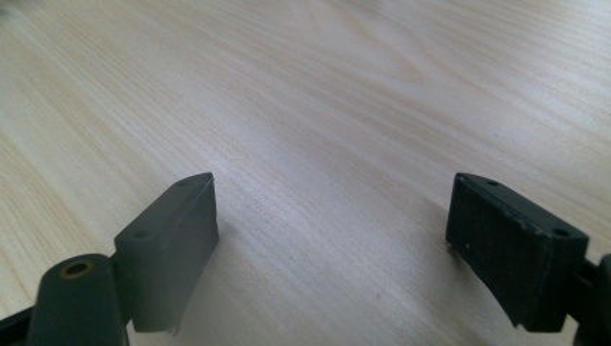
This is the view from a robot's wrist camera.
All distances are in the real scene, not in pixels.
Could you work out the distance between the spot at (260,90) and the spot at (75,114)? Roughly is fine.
Approximately 8 cm.
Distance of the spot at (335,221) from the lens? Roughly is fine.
11 cm.
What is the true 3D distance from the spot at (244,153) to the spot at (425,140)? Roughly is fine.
7 cm or so.
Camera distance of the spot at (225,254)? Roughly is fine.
I'd estimate 10 cm.
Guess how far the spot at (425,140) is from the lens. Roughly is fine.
I'd estimate 12 cm.
